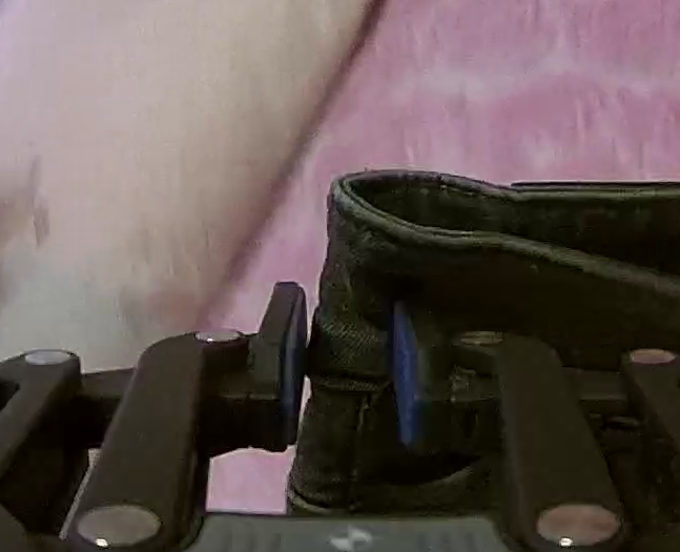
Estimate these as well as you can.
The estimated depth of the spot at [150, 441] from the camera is 8.2 cm.
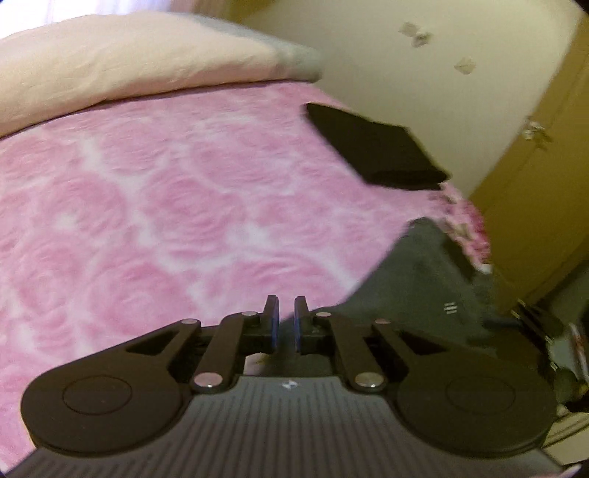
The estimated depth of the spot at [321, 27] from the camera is 150.8 cm.
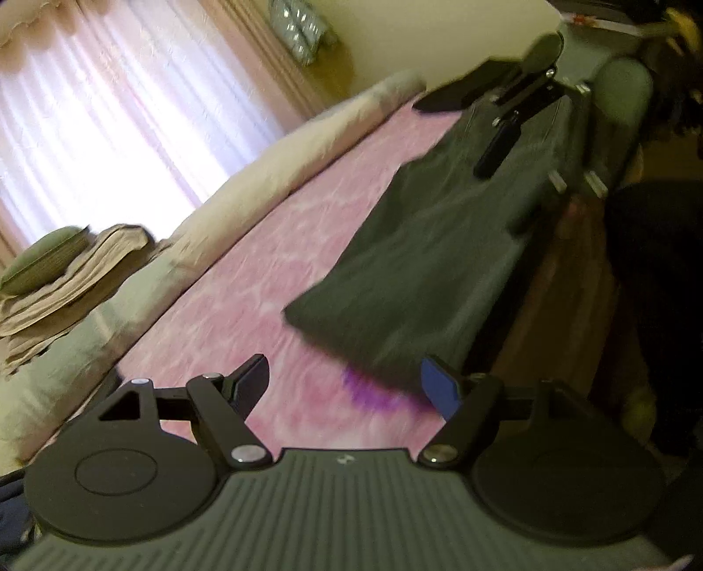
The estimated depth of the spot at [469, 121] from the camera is 46.1 cm.
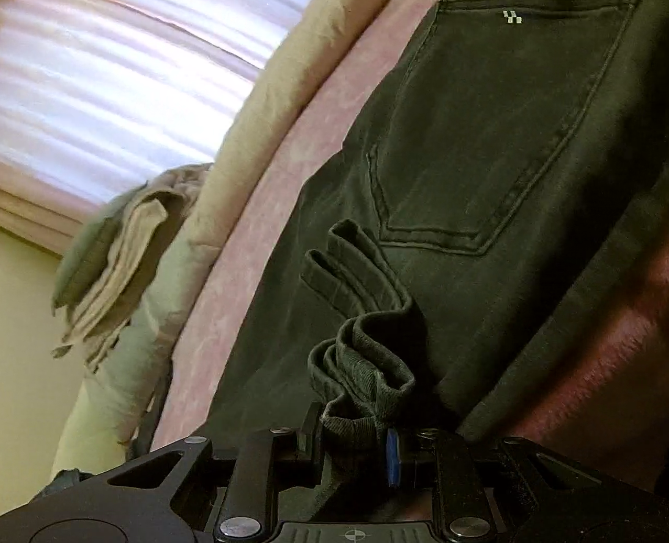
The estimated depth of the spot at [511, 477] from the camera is 6.9 cm.
